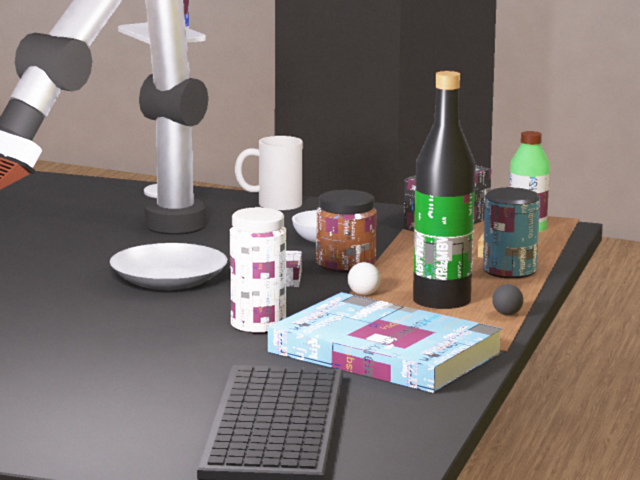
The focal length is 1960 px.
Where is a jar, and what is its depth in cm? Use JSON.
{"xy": [258, 269], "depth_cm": 240.8}
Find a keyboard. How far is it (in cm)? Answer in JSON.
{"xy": [273, 424], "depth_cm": 211.7}
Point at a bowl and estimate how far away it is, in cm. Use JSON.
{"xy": [168, 265], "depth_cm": 268.0}
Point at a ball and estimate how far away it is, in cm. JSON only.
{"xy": [364, 278], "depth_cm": 255.7}
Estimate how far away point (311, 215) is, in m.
2.852
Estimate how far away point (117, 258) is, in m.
2.645
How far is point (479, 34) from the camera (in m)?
4.301
